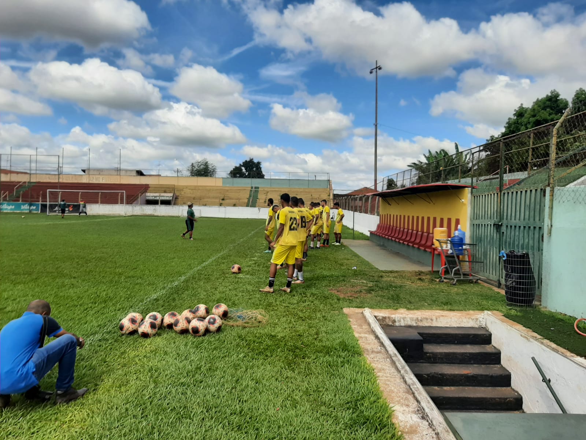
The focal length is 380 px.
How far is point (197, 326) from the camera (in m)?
4.645
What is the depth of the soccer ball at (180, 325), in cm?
471.1
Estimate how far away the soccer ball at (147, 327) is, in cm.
461.7
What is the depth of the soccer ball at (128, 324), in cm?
468.8
